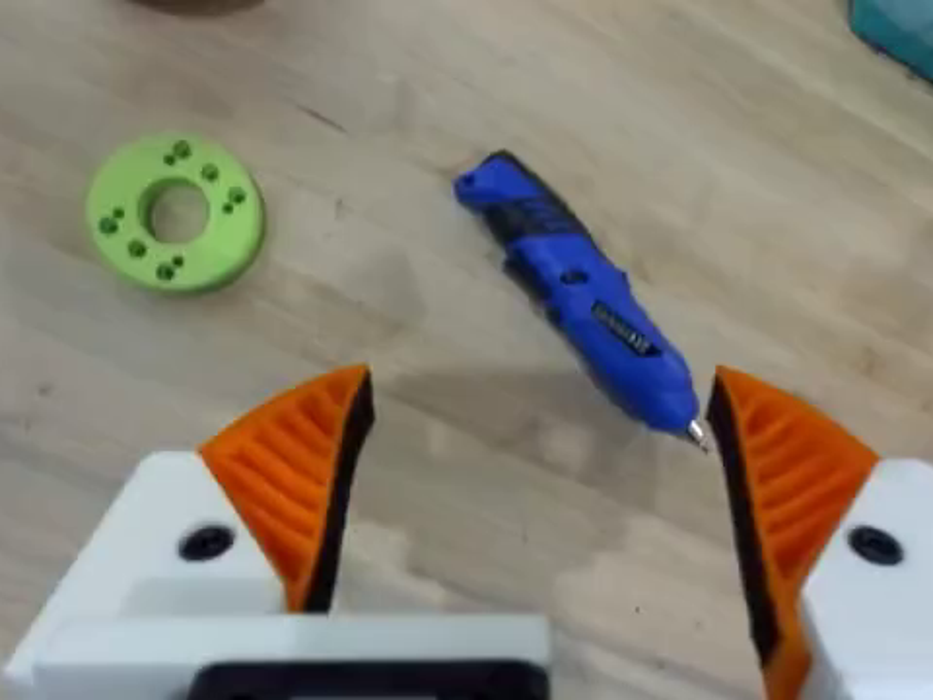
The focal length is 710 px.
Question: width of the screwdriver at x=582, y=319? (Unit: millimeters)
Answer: 53 millimeters

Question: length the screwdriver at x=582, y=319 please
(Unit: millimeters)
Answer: 228 millimeters

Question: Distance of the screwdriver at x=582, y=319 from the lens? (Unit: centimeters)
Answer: 41.8 centimeters

